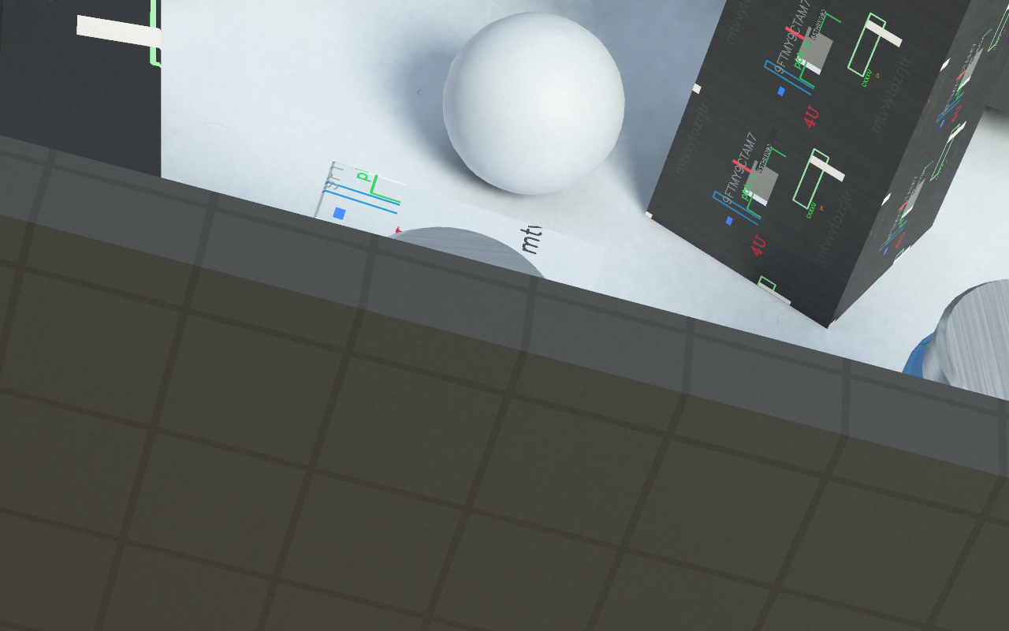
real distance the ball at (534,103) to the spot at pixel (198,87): 11.2 centimetres
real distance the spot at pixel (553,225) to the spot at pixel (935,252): 13.1 centimetres
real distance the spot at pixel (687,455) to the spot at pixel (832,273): 49.0 centimetres
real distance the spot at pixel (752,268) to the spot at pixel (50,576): 49.7 centimetres
